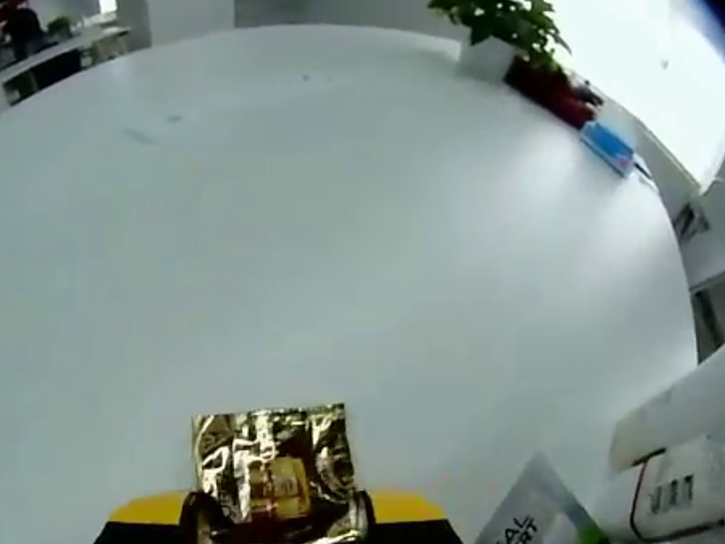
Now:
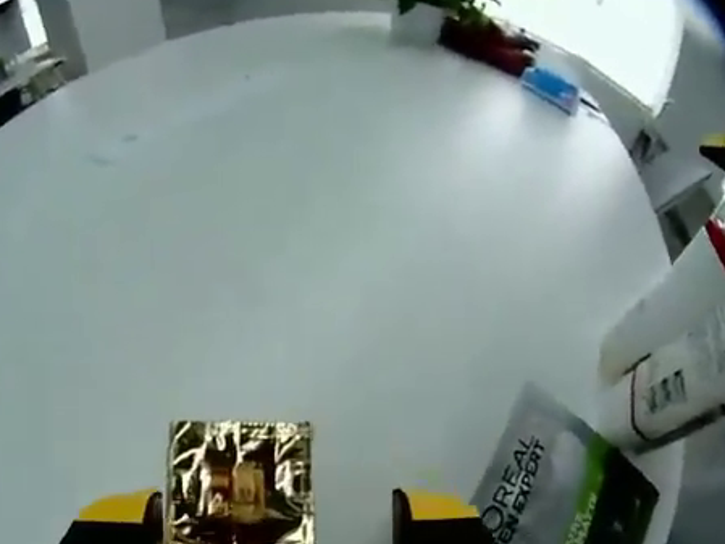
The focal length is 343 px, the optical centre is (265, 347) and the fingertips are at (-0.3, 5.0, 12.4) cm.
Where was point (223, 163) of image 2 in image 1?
[270, 162]
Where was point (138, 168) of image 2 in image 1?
[180, 152]
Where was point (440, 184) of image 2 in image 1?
[487, 226]
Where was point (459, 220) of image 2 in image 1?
[501, 268]
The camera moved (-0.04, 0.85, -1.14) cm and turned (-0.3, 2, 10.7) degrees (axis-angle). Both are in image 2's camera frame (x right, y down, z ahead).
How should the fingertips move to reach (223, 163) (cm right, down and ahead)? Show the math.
Same point in image 1: (270, 162)
Lens distortion: too large to triangulate
Estimated depth ≈ 24.1 cm
Right of the camera ≈ -3.3 cm
Down from the camera ≈ -14.5 cm
From the fingertips = (right, down, depth) − fingertips = (-3.3, -14.5, 24.1) − (-0.3, 5.0, 12.4) = (-3.0, -19.5, 11.7) cm
Would closing now pinch that exact spot? no
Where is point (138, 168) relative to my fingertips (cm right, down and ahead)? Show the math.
Same point in image 1: (180, 152)
Lens distortion: too large to triangulate
Estimated depth ≈ 25.2 cm
Right of the camera ≈ -11.0 cm
Down from the camera ≈ -15.4 cm
From the fingertips = (right, down, depth) − fingertips = (-11.0, -15.4, 25.2) − (-0.3, 5.0, 12.4) = (-10.7, -20.4, 12.8) cm
Would closing now pinch that exact spot? no
